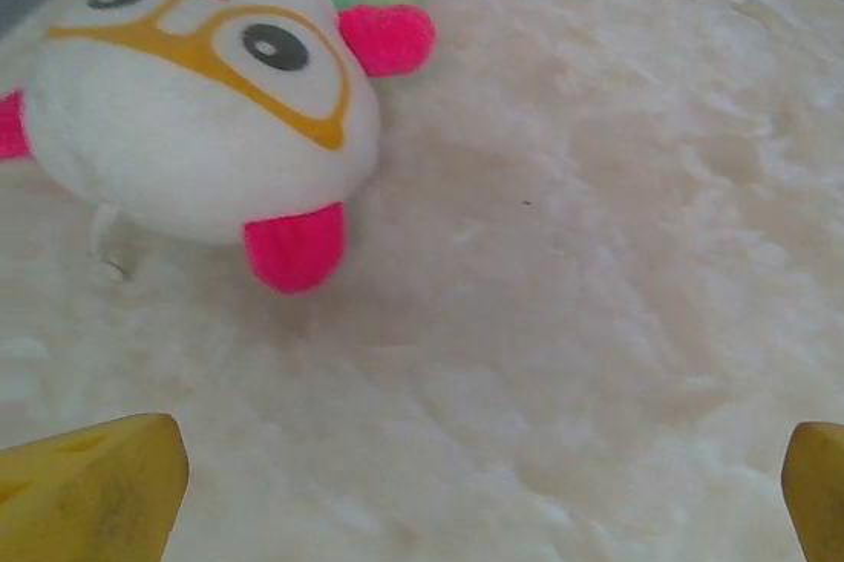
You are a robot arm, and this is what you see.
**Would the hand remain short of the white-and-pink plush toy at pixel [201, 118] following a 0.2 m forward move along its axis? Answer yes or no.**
no

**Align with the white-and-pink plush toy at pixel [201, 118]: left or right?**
left

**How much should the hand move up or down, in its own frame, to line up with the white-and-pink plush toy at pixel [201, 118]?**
up: 0.022 m

